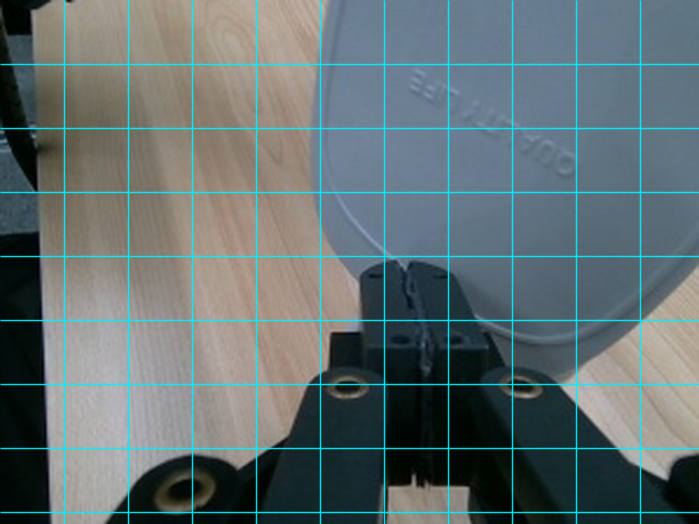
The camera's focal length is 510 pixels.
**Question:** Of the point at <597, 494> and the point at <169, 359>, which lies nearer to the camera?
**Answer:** The point at <597, 494>

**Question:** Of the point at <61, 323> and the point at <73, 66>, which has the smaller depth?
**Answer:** The point at <61, 323>

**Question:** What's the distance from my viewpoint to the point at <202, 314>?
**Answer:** About 23 centimetres

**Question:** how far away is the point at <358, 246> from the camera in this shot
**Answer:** About 15 centimetres

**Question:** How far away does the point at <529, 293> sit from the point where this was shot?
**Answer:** About 10 centimetres

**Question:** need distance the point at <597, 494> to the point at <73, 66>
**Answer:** About 39 centimetres

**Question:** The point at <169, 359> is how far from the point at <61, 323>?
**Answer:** About 5 centimetres

